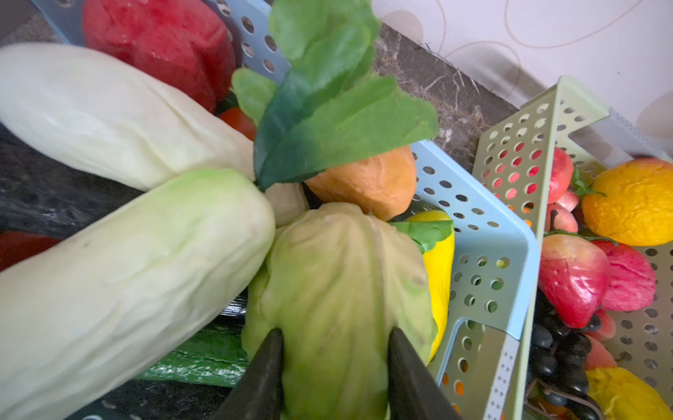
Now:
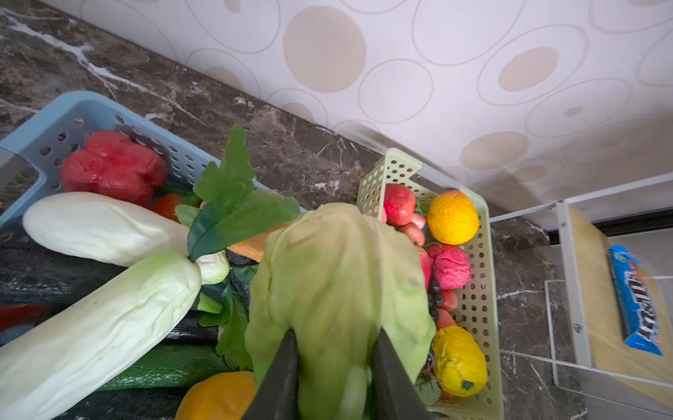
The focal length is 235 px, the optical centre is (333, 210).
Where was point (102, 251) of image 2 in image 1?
[137, 164]
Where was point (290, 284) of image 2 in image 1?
moved
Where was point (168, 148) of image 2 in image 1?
[241, 24]
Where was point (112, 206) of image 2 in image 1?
[149, 86]
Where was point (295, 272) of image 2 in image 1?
moved
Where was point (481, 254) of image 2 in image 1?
[671, 267]
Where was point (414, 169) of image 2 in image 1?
[588, 117]
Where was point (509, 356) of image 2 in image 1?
out of view
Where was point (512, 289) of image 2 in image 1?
out of view
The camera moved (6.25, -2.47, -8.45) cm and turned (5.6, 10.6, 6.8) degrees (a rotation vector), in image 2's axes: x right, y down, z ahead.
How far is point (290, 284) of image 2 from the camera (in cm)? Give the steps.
In image 1: it moved, so can't triangulate
Depth ≈ 8.8 cm
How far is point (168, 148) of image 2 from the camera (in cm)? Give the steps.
In image 1: (241, 24)
Lens distortion: small, but non-square pixels can throw off triangulation
Depth ≈ 21.1 cm
